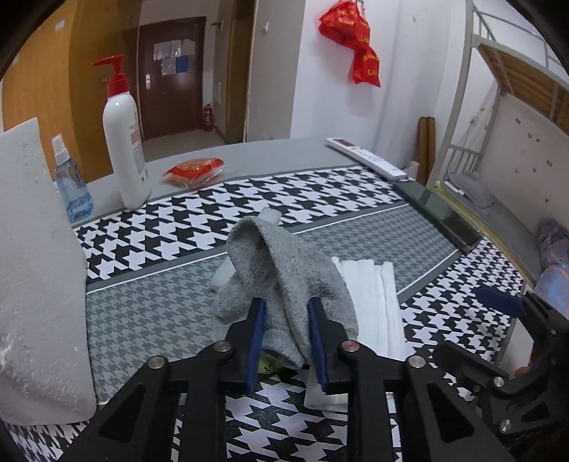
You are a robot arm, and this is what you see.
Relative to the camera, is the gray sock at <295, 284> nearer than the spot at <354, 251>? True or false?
True.
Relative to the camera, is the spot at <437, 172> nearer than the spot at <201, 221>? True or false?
False.
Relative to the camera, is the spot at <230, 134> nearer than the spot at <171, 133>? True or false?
True.
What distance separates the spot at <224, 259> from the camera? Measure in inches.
Roughly 7.4 inches.
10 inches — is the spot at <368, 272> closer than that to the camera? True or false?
True.
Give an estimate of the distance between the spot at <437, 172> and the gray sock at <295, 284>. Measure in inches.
Roughly 54.4 inches.
